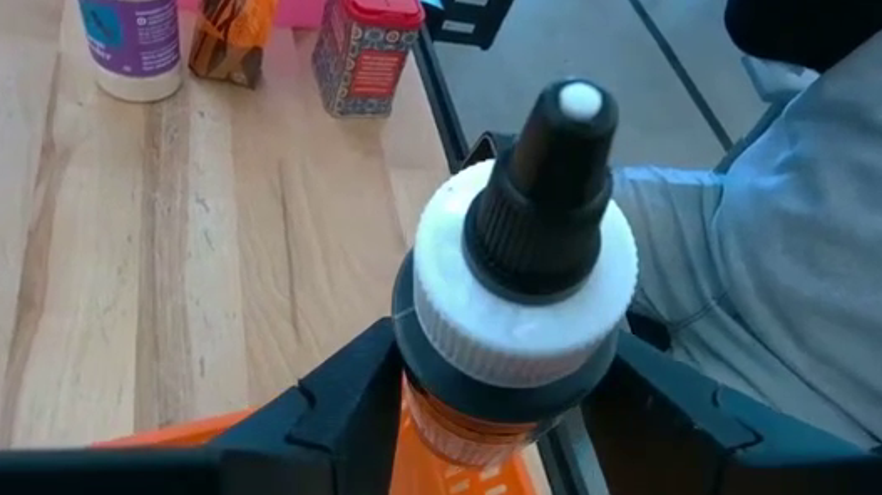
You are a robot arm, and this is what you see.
how far is the hand from the white cap near (449, 335) at the finger tips
Use inches. Leave out the unit. 1.4
Camera distance of the small bottle near (517, 260), in inches? Leave out the unit. 2.7
What is the two-direction offset between the gripper axis and the small bottle near (517, 260), in inches? Leave out the unit. Count right and up as positive. 0.0, 1.2
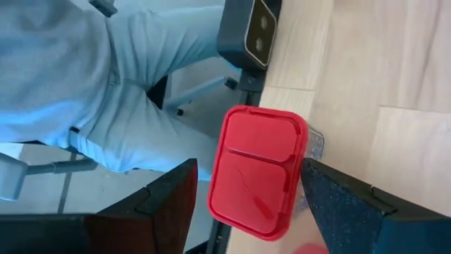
how far is the hand from the red-lidded container near (258, 169) at the finger tips
Use inches. Leave out the unit. 0.3
